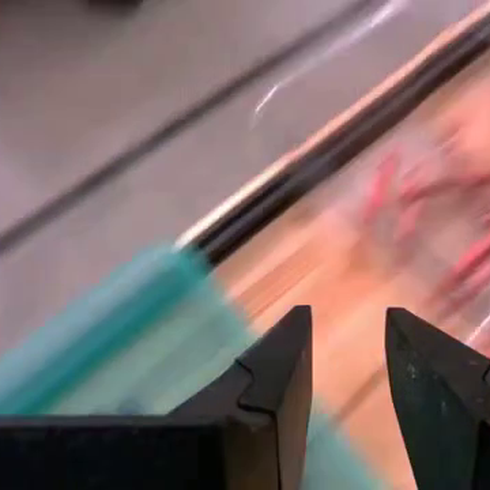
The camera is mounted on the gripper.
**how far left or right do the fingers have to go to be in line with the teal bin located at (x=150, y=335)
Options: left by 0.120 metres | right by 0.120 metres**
left by 0.120 metres

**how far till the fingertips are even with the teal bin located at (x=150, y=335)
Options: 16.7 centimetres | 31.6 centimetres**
16.7 centimetres

